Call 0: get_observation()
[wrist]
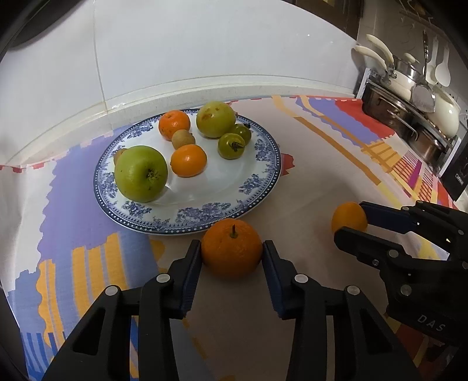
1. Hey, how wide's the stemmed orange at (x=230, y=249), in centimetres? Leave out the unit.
3.7
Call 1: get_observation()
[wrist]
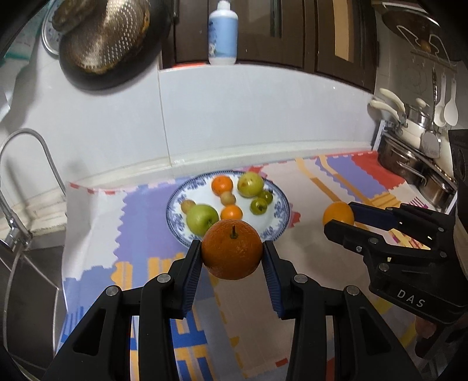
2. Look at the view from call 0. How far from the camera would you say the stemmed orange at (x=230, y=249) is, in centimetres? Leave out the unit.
9.6
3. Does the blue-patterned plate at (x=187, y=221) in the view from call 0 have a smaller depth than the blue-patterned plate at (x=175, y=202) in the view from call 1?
yep
